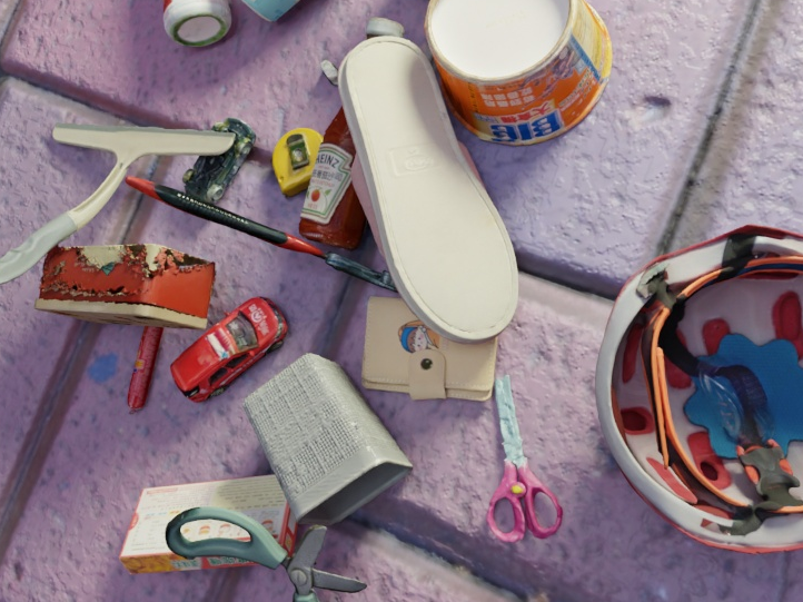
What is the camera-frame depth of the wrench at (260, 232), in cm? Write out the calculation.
Edge pixels: (124, 179), (394, 286)
Physical span across the view: about 25.7 cm
Span in pixels = sqrt((394 - 124)^2 + (286 - 179)^2) = 290 px
Focal length: about 1020 px
Distance from the camera = focal length * physical span / span in pixels = 1020 * 25.7 / 290 = 90.4 cm
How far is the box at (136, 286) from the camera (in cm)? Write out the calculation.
Edge pixels: (41, 278), (212, 290)
Physical span across the view: about 16.0 cm
Span in pixels = sqrt((212 - 41)^2 + (290 - 278)^2) = 171 px
Distance from the camera = focal length * physical span / span in pixels = 1020 * 16.0 / 171 = 95.4 cm
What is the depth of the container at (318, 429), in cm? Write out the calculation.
Edge pixels: (271, 378), (362, 506)
Physical span across the view: about 13.2 cm
Span in pixels = sqrt((362 - 271)^2 + (506 - 378)^2) = 157 px
Distance from the camera = focal length * physical span / span in pixels = 1020 * 13.2 / 157 = 85.8 cm
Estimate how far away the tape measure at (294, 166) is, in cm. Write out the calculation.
Edge pixels: (307, 127), (285, 196)
Physical span across the view: about 6.8 cm
Span in pixels = sqrt((307 - 285)^2 + (196 - 127)^2) = 72 px
Distance from the camera = focal length * physical span / span in pixels = 1020 * 6.8 / 72 = 96.3 cm
